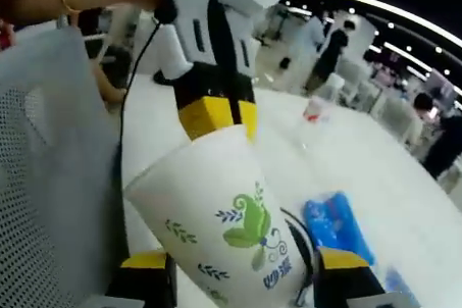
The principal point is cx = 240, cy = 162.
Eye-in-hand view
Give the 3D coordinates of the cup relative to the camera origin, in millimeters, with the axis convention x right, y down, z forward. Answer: (-13, 16, 75)
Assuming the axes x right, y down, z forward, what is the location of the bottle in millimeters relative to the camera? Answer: (158, -106, 407)
